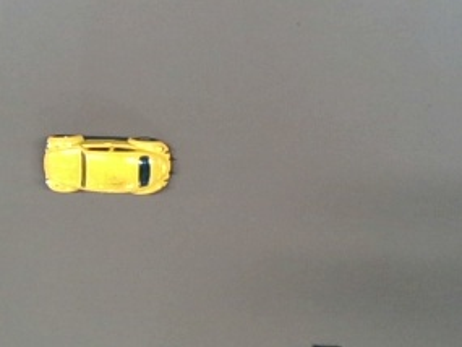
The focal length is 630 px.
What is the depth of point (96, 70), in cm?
52.8
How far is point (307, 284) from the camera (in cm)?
55.2
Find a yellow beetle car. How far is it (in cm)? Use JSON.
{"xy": [98, 164], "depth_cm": 51.4}
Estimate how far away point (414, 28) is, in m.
0.510
